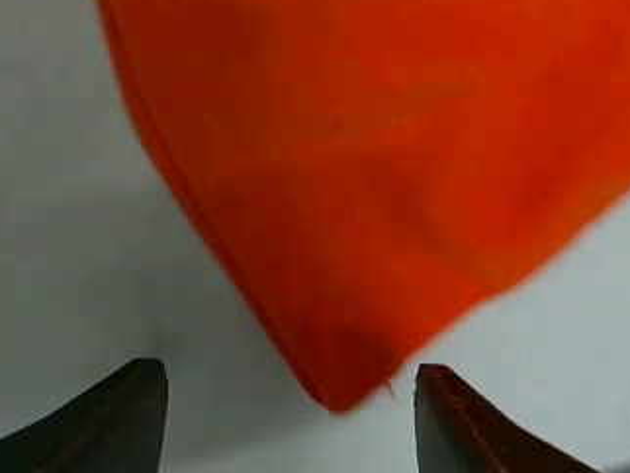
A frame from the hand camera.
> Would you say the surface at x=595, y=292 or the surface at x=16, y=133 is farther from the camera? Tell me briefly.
The surface at x=595, y=292, by depth.
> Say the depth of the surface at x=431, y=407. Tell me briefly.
It's 4.9 inches away.
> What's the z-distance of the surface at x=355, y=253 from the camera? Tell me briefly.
Maybe 6.1 inches.
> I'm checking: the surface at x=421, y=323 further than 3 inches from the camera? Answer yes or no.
yes
